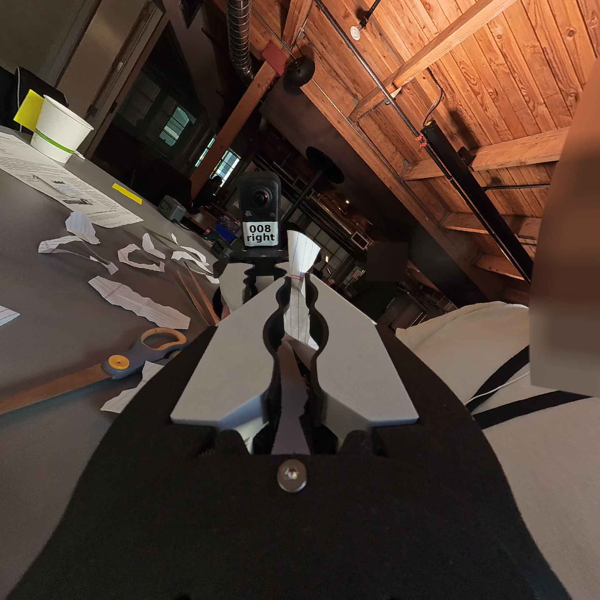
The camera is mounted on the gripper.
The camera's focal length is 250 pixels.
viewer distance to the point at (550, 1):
64.5 inches
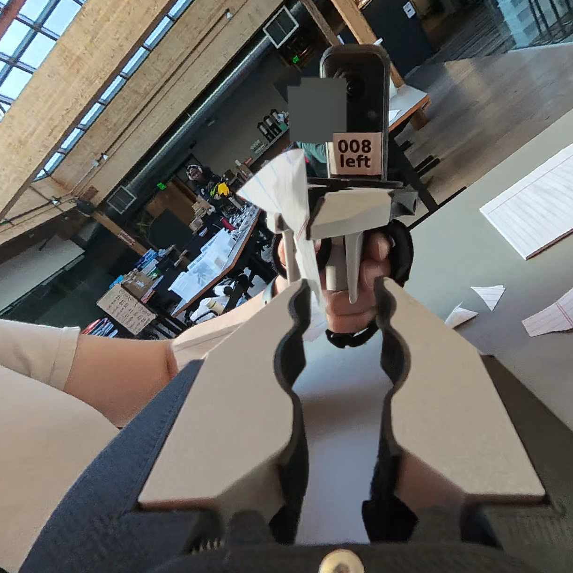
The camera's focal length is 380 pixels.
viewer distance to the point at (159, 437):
3.0 inches
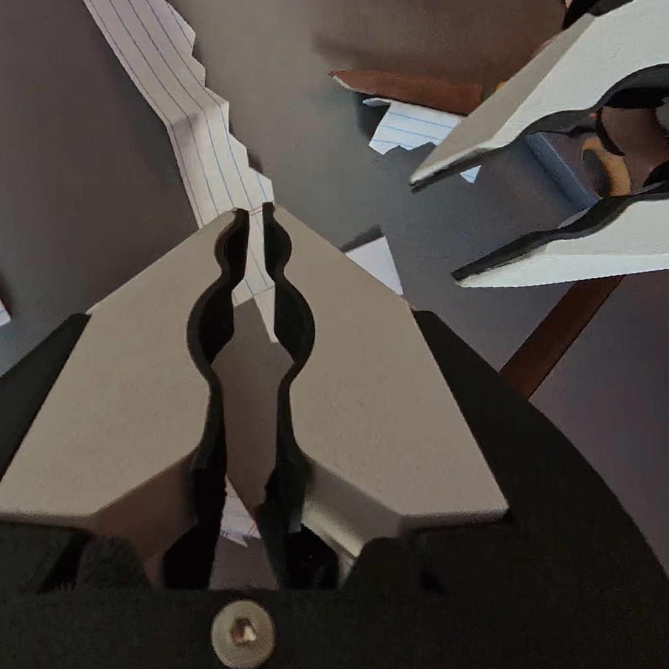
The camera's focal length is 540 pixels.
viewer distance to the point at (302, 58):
7.8 inches
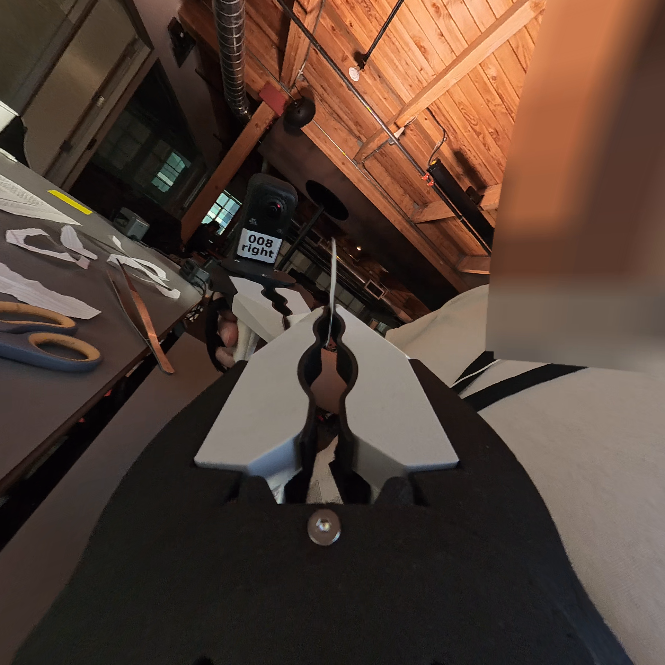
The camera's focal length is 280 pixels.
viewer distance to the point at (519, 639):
1.5 inches
